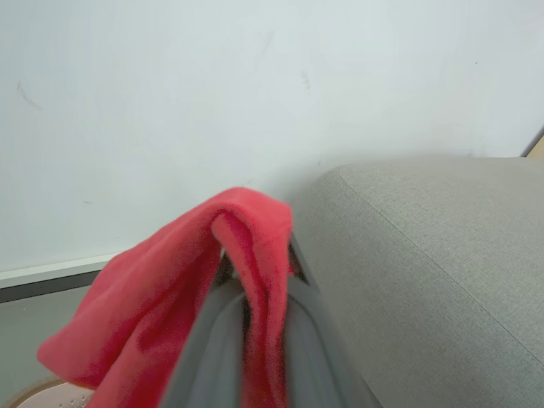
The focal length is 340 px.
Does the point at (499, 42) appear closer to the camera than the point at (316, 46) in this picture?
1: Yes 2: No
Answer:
2
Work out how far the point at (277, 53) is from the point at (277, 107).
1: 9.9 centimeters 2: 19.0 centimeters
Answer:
1
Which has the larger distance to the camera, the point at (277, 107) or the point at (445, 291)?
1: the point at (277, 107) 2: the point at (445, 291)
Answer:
1
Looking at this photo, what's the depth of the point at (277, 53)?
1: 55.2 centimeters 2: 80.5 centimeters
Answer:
1
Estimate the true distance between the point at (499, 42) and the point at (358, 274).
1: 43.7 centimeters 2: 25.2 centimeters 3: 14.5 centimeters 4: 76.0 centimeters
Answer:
4
